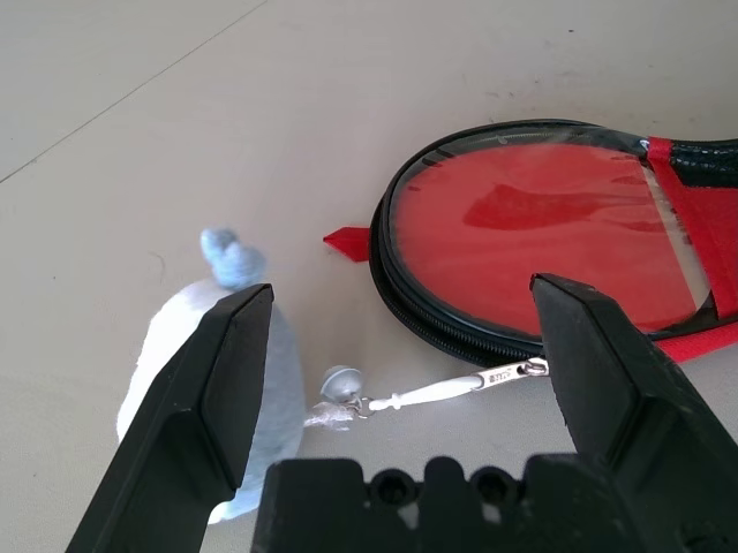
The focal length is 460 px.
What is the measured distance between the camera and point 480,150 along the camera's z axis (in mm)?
299

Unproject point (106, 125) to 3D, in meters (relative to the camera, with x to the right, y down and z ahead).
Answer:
(-0.246, -0.145, 0.425)

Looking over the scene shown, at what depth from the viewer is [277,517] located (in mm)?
57

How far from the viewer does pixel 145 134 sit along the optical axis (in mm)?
408

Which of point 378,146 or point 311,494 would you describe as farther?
point 378,146

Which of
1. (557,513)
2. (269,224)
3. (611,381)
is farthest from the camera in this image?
(269,224)

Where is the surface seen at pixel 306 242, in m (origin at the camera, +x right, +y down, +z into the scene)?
(-0.041, -0.023, 0.295)

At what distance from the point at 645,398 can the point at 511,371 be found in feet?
0.457

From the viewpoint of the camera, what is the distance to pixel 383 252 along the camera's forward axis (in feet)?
0.844

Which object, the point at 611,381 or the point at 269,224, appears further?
the point at 269,224

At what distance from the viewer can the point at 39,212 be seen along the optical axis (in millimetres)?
342

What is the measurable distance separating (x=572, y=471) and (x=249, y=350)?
0.231ft

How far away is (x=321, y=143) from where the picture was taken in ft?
1.234

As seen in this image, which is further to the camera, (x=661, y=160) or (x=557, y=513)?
(x=661, y=160)

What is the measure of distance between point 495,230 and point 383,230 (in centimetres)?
6.5

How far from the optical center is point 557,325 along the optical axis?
0.351 feet

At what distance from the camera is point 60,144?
40.7 centimetres

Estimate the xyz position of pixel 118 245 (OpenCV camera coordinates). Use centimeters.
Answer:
(-17.1, -2.2, 30.8)

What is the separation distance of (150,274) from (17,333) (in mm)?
79

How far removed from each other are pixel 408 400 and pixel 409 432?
15 mm

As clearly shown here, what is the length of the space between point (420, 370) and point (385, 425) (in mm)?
33

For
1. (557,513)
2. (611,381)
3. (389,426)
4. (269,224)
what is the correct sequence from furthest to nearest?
(269,224)
(389,426)
(611,381)
(557,513)

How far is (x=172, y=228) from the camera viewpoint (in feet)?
1.035
